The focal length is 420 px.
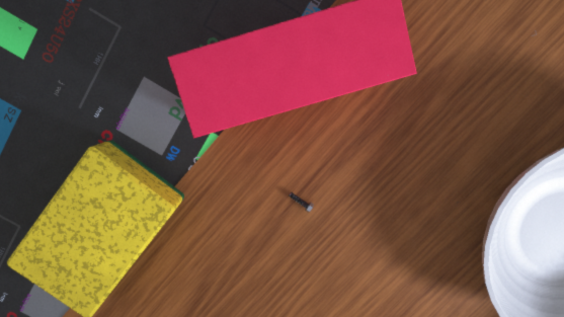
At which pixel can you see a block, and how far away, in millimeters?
(294, 63), 218 millimeters

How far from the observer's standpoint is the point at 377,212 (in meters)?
0.295

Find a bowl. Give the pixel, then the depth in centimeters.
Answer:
(546, 251), 29.9 centimeters

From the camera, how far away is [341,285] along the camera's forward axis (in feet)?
0.997

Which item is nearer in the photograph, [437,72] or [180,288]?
[437,72]

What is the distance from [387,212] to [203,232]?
0.129 meters

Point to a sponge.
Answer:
[95,227]

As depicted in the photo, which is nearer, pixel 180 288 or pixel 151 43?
pixel 151 43

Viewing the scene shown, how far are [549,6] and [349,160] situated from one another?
157 millimetres

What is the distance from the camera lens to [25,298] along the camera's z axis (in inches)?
11.83

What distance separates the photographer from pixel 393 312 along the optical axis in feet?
1.012

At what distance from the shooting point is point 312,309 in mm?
307

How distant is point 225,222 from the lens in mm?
293

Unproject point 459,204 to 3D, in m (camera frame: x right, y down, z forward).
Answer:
(0.123, 0.032, 0.295)

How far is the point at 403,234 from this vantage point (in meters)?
0.298

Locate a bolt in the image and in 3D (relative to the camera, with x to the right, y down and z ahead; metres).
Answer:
[302,202], at (0.014, 0.030, 0.287)

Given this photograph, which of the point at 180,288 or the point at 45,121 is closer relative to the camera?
the point at 45,121

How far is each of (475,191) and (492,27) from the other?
108 millimetres

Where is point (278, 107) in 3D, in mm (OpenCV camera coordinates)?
(-2, -27, 222)

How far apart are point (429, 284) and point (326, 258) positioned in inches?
3.05

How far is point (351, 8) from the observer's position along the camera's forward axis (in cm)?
21.4
